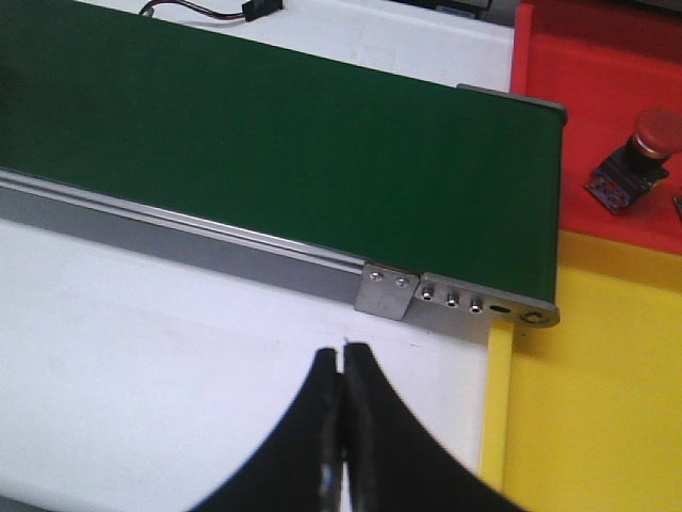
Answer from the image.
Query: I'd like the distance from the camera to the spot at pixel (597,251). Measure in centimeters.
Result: approx. 37.1 cm
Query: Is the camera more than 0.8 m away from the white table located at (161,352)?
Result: no
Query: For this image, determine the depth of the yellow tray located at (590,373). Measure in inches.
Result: approx. 13.7 in
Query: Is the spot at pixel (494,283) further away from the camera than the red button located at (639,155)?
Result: no
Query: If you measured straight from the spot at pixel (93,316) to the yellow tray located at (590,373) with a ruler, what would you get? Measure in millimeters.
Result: approx. 330 mm
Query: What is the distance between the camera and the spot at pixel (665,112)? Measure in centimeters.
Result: approx. 36.1 cm
